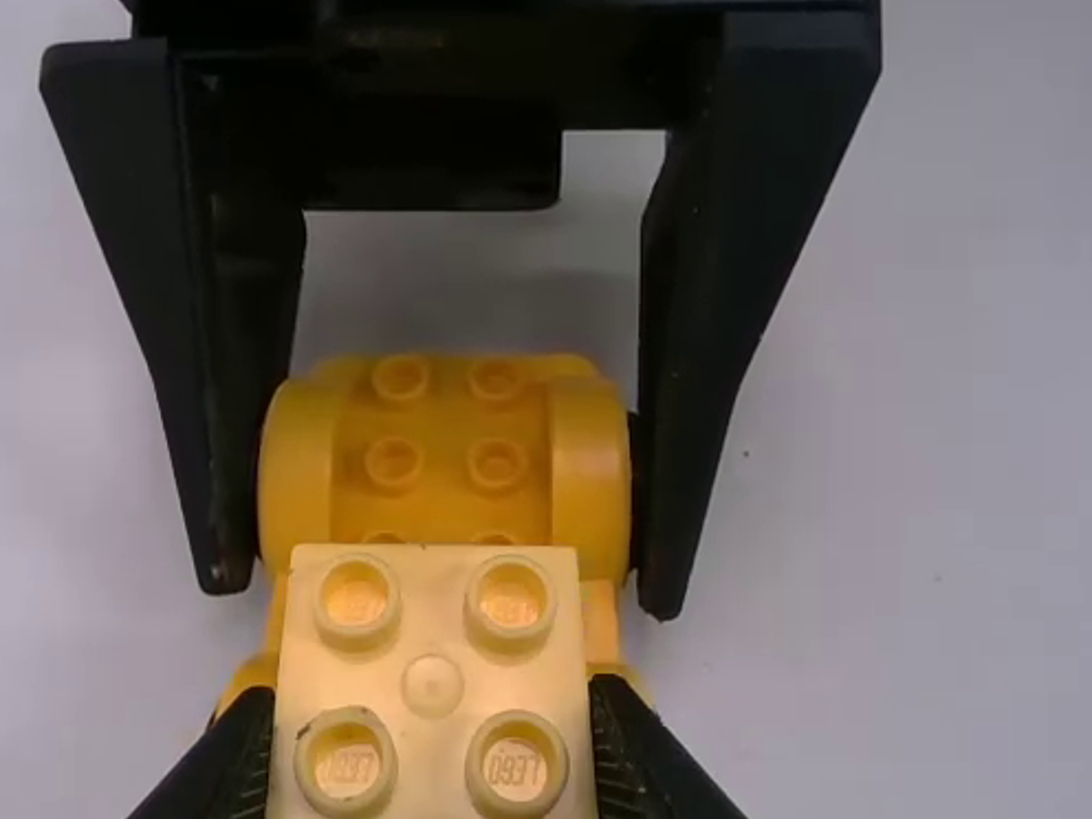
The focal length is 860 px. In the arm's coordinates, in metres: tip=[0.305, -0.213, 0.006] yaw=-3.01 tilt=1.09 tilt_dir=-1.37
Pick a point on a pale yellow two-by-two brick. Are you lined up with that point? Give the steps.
Pale yellow two-by-two brick: at (432, 681)
Spot straight below the gripper: (432, 729)
Error right in the picture ≈ 0.002 m
Error up in the picture ≈ 0.001 m
Picture right, in the arm's axes = (cos(yaw), sin(yaw)) = (cos(-3.01), sin(-3.01)) = (-0.991, -0.131)
Picture up, in the arm's axes = (-sin(yaw), cos(yaw)) = (0.131, -0.991)
Move = error right × picture right + error up × picture up = 0.002 × (-0.991, -0.131) + 0.001 × (0.131, -0.991) = (-0.002, -0.001) m
Goal = tip + move = (0.305, -0.213) + (-0.002, -0.001) = (0.303, -0.214) m
Length of the move = √((-0.002)² + (-0.001)²) = 0.002 m
Lined up (within 0.02 m)? 0.002 < 0.02, so yes
